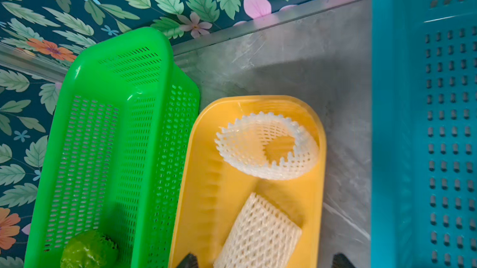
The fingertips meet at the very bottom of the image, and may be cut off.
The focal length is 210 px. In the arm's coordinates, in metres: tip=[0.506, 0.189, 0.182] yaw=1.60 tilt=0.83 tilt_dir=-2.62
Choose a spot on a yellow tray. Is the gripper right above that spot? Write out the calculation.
Yellow tray: pixel (217, 187)
Going straight down, the gripper lands at: (327, 227)
Offset right in the picture ≈ -0.143 m
Offset up in the picture ≈ 0.042 m
Picture right, in the arm's axes = (cos(yaw), sin(yaw)) = (cos(1.60), sin(1.60)) = (-0.029, 1.000)
Picture up, in the arm's axes = (-sin(yaw), cos(yaw)) = (-1.000, -0.029)
Move = offset right · picture right + offset up · picture up = -0.143 · (-0.029, 1.000) + 0.042 · (-1.000, -0.029) = (-0.038, -0.144) m
Goal = tip + move = (0.506, 0.189) + (-0.038, -0.144) = (0.468, 0.045) m
Length of the move = √((-0.038)² + (-0.144)²) = 0.149 m
Lined up (within 0.02 m)? 0.149 ≥ 0.02, so no
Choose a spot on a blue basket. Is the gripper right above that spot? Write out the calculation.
Blue basket: pixel (464, 33)
Going straight down, the gripper lands at: (327, 227)
Offset right in the picture ≈ 0.142 m
Offset up in the picture ≈ 0.174 m
Picture right, in the arm's axes = (cos(yaw), sin(yaw)) = (cos(1.60), sin(1.60)) = (-0.029, 1.000)
Picture up, in the arm's axes = (-sin(yaw), cos(yaw)) = (-1.000, -0.029)
Move = offset right · picture right + offset up · picture up = 0.142 · (-0.029, 1.000) + 0.174 · (-1.000, -0.029) = (-0.178, 0.137) m
Goal = tip + move = (0.506, 0.189) + (-0.178, 0.137) = (0.328, 0.326) m
Length of the move = √((-0.178)² + 0.137²) = 0.225 m
Lined up (within 0.02 m)? 0.225 ≥ 0.02, so no
